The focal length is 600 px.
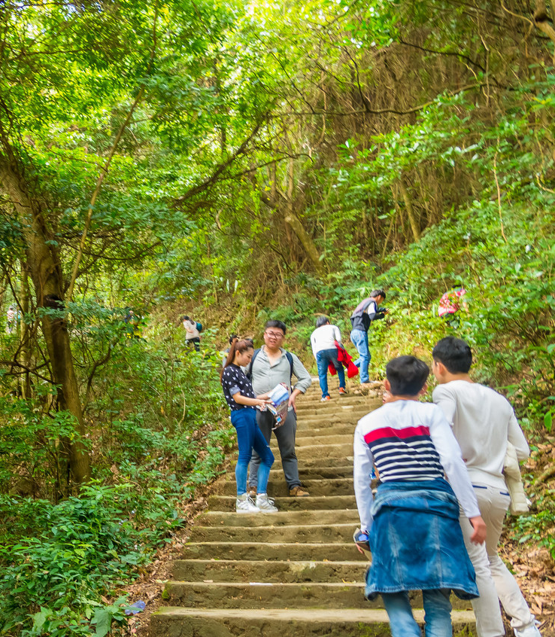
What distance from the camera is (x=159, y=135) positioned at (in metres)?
9.08

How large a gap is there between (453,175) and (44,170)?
31.6 feet

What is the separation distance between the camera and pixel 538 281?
21.7 ft

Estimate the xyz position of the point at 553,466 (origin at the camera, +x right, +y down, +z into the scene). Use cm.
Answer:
(240, 129, 520)

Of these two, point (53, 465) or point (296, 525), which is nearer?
point (296, 525)

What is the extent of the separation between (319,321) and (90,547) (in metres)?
5.19

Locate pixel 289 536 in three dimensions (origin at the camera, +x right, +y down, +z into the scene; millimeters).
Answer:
(108, 1892, 5092)

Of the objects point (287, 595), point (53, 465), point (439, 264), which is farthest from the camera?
point (439, 264)

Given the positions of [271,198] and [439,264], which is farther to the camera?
[271,198]

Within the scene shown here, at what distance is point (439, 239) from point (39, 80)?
7.82m

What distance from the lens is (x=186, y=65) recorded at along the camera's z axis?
895cm

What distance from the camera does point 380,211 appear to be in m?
16.8

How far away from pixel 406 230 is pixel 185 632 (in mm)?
13225

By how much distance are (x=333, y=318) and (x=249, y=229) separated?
13.2 ft

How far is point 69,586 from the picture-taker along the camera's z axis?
4399 millimetres

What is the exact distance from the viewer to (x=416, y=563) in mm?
2775

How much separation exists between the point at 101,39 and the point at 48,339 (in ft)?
13.4

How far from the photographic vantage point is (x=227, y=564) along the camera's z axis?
15.3 feet

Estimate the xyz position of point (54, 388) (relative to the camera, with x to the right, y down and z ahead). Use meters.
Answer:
(-3.02, 0.96, 8.00)

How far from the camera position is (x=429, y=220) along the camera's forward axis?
14.8 metres

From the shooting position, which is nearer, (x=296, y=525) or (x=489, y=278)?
(x=296, y=525)

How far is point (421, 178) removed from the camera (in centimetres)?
1466

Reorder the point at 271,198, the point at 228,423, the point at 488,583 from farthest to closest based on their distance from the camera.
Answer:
the point at 271,198
the point at 228,423
the point at 488,583
